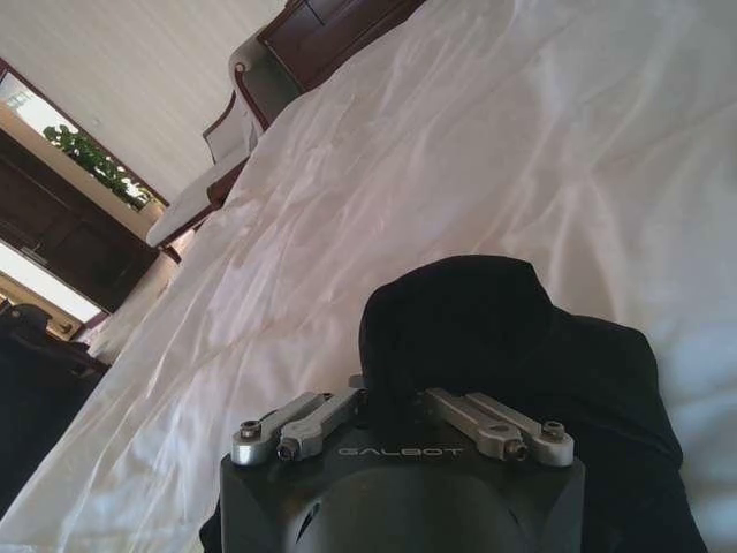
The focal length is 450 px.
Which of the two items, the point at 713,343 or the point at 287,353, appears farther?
the point at 287,353

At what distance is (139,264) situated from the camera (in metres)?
4.825

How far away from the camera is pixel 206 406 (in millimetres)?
506

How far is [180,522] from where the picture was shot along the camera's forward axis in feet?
1.372

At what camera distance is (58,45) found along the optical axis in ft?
11.490

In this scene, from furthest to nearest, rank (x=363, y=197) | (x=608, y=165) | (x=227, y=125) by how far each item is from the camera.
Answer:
(x=227, y=125)
(x=363, y=197)
(x=608, y=165)

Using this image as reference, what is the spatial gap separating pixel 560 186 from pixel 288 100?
3084mm

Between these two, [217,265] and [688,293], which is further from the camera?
[217,265]

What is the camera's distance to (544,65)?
0.517 meters

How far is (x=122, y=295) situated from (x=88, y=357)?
1.440 m

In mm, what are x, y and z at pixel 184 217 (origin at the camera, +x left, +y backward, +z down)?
(1385, -3488, -498)

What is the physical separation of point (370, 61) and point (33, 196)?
440.0 centimetres

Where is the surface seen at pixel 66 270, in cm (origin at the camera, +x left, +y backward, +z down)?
(283.0, -425.7, -10.8)

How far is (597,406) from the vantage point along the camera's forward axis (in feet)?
0.621

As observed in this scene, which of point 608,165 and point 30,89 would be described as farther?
point 30,89

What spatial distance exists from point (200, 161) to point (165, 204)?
0.729 m

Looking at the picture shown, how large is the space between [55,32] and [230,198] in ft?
11.293

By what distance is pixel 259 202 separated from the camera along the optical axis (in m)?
0.984

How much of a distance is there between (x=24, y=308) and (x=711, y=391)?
3.902 metres

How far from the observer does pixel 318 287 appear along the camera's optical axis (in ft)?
1.746

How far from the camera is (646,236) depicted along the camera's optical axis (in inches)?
10.99

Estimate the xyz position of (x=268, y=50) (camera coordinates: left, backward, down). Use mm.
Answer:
(608, -2880, -1489)

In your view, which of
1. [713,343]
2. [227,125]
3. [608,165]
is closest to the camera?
[713,343]
